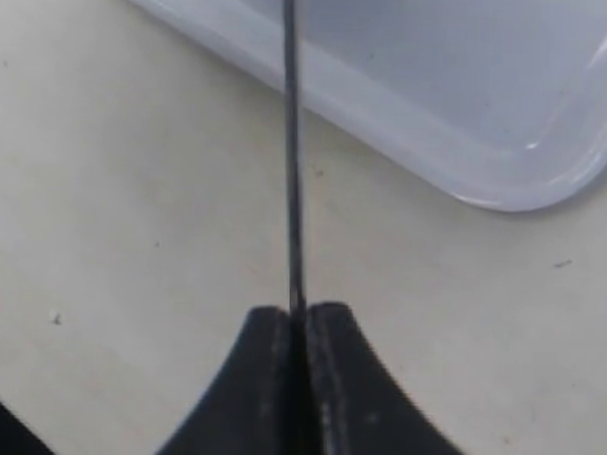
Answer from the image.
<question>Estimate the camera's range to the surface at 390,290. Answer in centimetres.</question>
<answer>24.0 centimetres</answer>
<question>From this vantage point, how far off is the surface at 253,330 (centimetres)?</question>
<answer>10.8 centimetres</answer>
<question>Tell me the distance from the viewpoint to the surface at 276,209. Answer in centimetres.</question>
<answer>24.4 centimetres</answer>
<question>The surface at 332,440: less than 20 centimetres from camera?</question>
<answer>yep</answer>
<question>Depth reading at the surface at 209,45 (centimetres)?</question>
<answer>23.6 centimetres</answer>
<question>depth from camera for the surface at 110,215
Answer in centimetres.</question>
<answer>25.6 centimetres</answer>
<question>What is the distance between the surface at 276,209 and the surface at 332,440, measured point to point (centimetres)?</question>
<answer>16.6 centimetres</answer>
